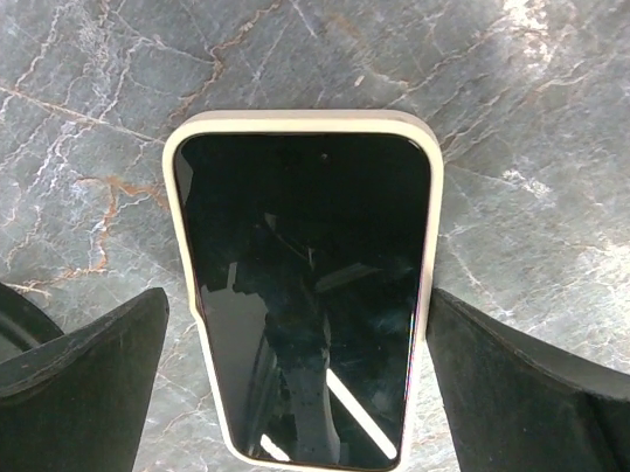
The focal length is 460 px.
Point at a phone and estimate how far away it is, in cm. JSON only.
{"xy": [306, 210], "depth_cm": 12.8}
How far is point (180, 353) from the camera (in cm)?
18.1
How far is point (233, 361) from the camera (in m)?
0.164
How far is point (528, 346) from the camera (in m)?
0.094
